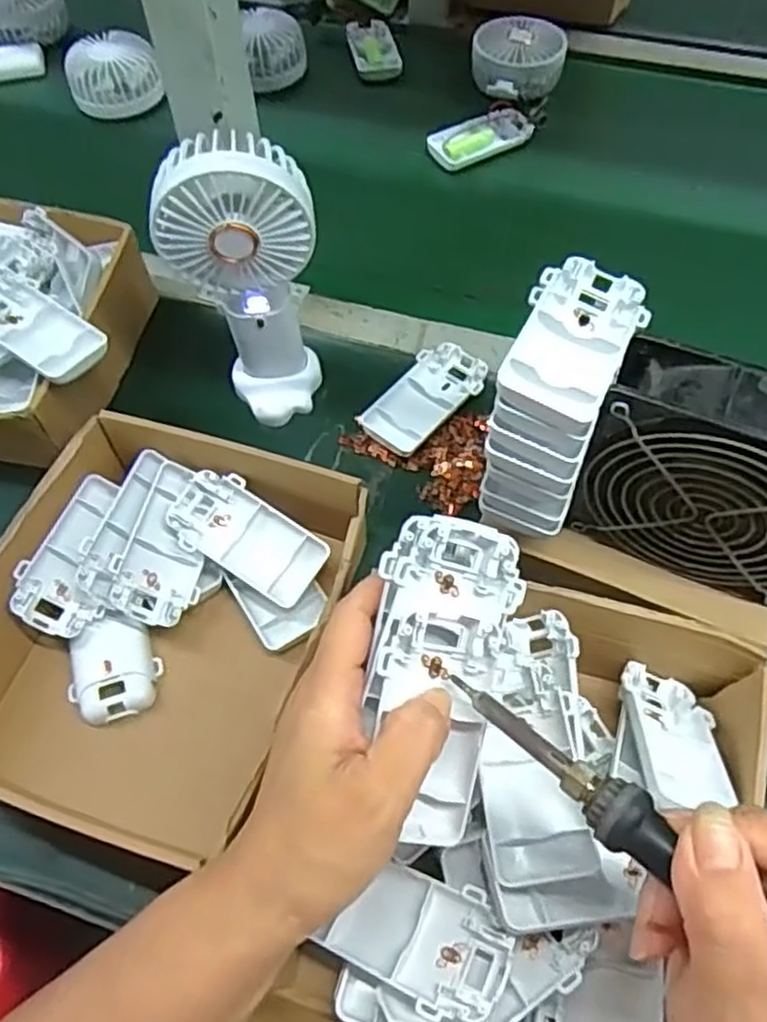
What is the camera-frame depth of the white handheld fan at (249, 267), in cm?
44.8
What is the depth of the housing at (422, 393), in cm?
51.7
